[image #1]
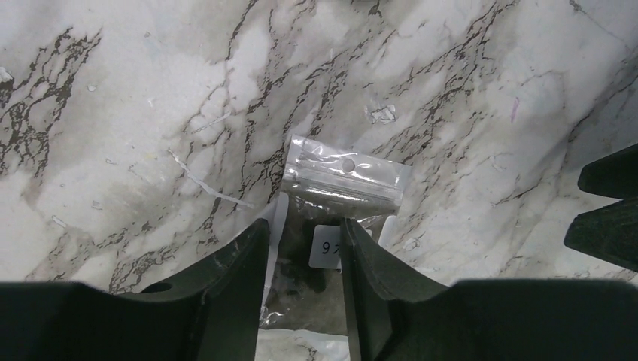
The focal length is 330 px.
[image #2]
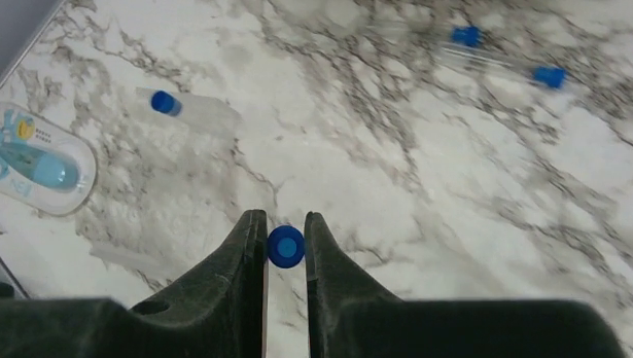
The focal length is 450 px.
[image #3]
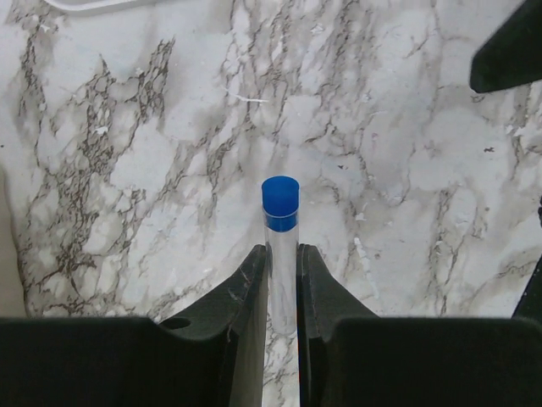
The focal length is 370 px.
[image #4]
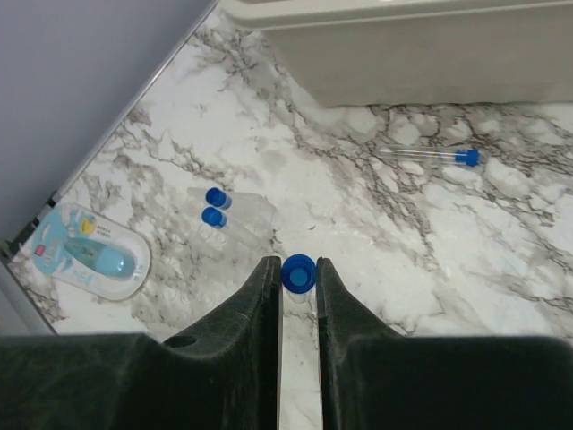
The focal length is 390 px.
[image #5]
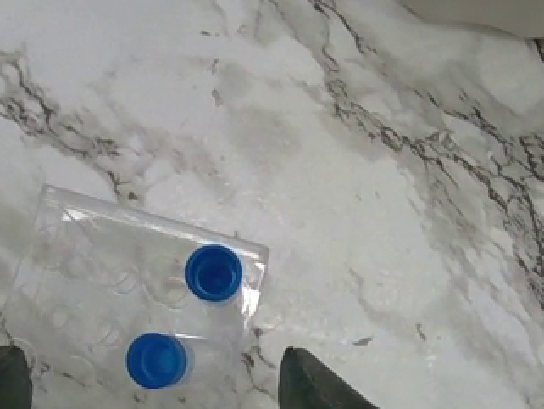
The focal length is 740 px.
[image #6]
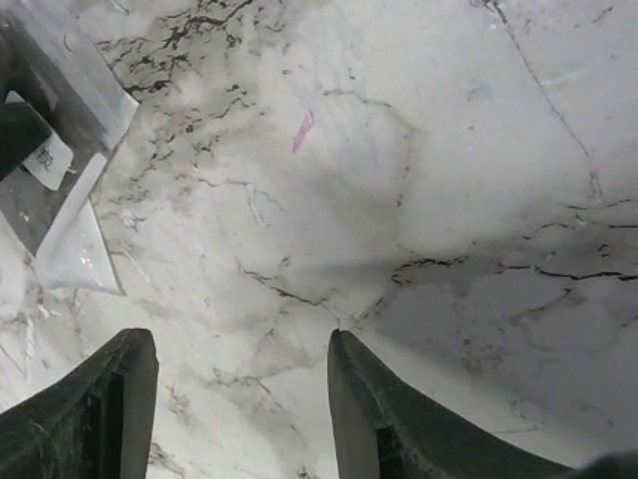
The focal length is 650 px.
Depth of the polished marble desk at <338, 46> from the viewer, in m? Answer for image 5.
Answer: Roughly 0.282 metres
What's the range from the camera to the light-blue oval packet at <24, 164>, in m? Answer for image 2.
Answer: Roughly 0.380 metres
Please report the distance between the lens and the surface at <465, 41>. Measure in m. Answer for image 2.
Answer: Roughly 0.305 metres
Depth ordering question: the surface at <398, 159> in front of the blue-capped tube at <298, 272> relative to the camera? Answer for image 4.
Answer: No
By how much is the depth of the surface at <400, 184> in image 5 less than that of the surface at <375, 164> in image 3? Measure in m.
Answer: 0.042 metres
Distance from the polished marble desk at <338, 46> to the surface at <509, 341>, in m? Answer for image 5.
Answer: Roughly 0.121 metres
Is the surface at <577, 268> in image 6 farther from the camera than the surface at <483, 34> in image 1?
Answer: No
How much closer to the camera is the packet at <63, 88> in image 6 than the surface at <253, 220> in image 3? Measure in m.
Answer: 0.118 metres
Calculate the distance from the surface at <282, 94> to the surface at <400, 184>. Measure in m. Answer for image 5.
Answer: Roughly 0.054 metres
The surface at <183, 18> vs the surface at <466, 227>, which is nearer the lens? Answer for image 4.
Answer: The surface at <466, 227>
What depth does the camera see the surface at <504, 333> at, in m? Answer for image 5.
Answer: Roughly 0.256 metres
